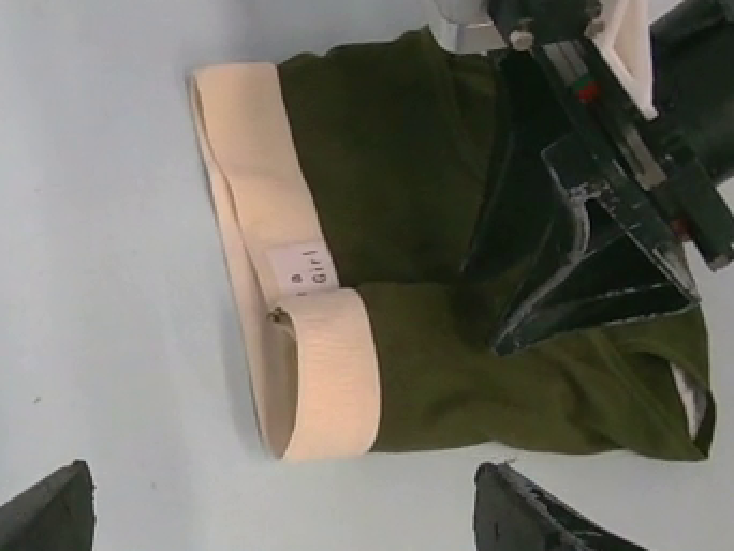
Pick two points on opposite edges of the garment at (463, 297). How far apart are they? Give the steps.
Real size ≈ 19.2 cm
Edge pixels: (417, 33), (489, 441)
Size in the image = √((489 - 417)² + (441 - 33)²) = 414 px
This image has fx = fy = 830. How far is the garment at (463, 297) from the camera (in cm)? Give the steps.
Distance = focal length × real size / size in the image = 830 × 19.2 / 414 = 38.5 cm
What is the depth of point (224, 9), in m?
0.381
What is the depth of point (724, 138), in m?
0.250
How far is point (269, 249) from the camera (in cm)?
35.9
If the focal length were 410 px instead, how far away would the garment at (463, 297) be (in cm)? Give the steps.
Distance = focal length × real size / size in the image = 410 × 19.2 / 414 = 19.0 cm
